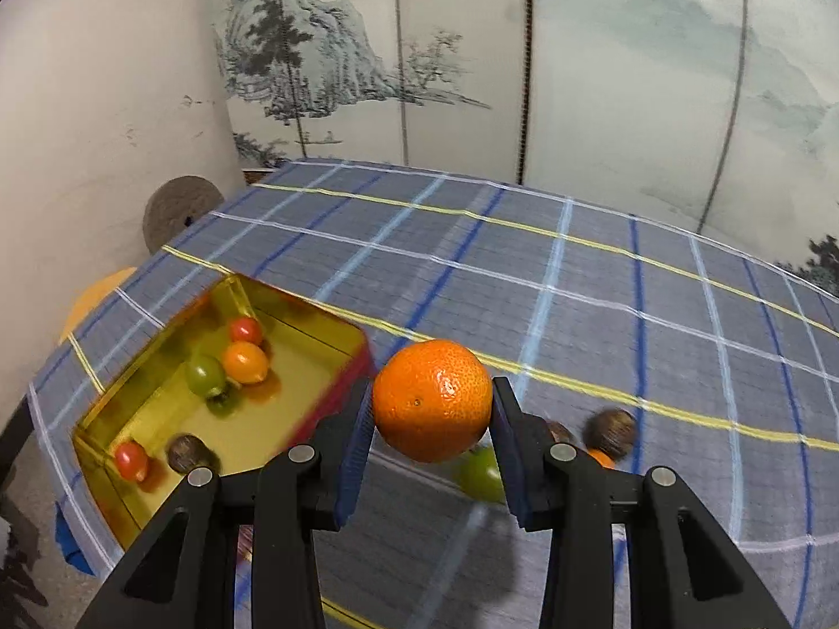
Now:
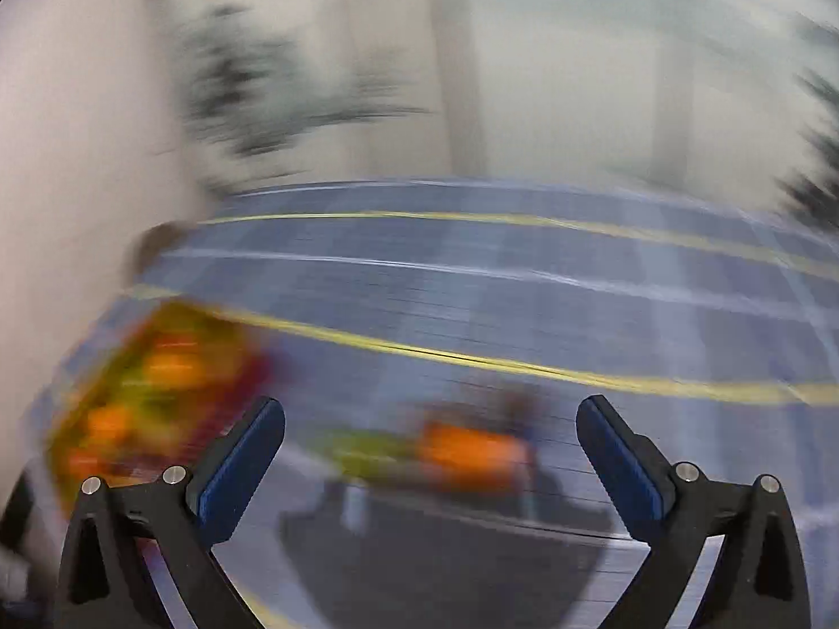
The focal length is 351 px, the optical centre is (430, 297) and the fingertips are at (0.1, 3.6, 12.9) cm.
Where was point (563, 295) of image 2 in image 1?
[629, 325]
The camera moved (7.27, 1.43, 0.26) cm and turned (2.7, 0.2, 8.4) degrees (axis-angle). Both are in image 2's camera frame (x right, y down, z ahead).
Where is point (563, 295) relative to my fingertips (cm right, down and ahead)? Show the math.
In image 1: (629, 325)
Lens distortion: too large to triangulate
Depth by eye: about 29.0 cm
Right of the camera: about 11.5 cm
Down from the camera: about -0.1 cm
From the fingertips = (right, down, depth) - fingertips = (11.5, -0.1, 29.0) - (0.1, 3.6, 12.9) = (11.4, -3.7, 16.1) cm
Between the fingers? no
